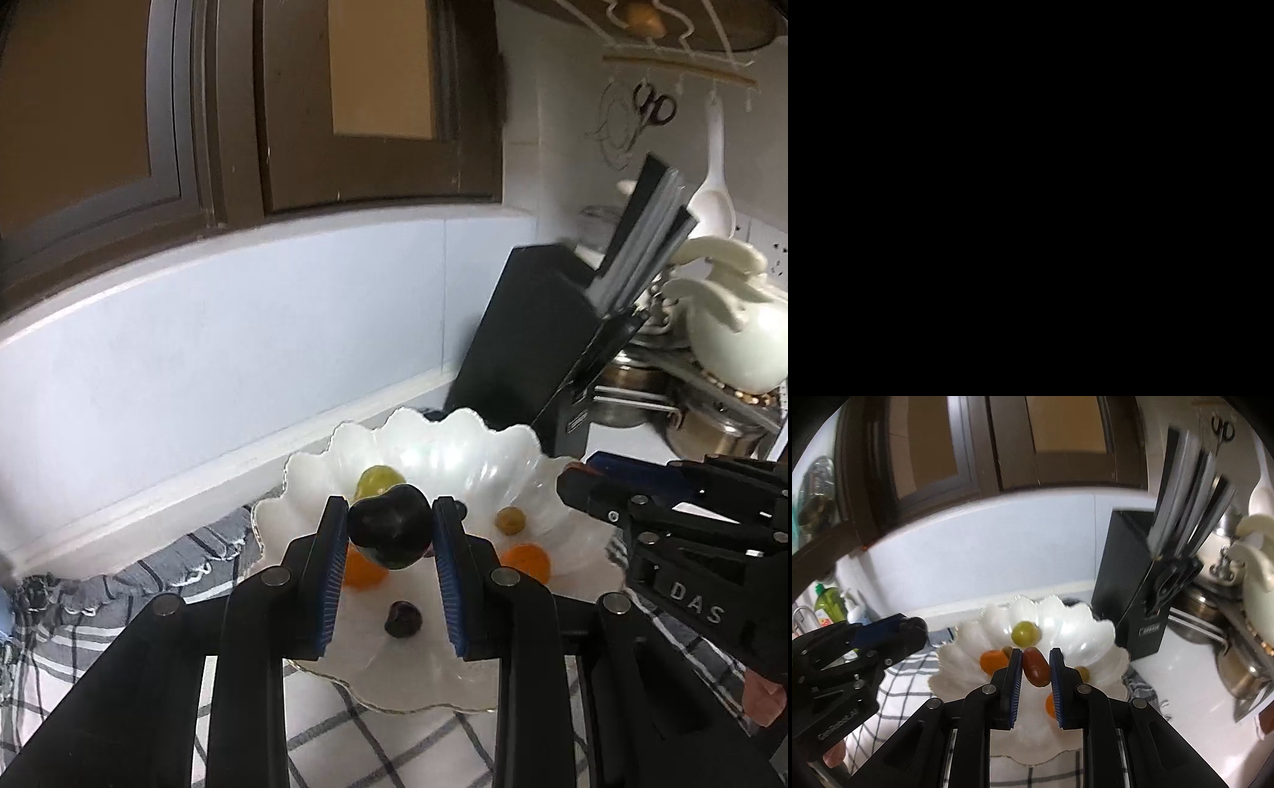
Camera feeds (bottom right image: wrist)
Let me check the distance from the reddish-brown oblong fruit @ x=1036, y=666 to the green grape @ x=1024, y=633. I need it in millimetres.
199 millimetres.
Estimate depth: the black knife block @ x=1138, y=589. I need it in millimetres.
198 millimetres.
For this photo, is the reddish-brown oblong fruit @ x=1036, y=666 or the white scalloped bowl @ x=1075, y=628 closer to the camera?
The reddish-brown oblong fruit.
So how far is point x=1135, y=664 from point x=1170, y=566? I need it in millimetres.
194 millimetres.
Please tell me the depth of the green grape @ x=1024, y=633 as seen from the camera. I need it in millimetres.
313 millimetres.
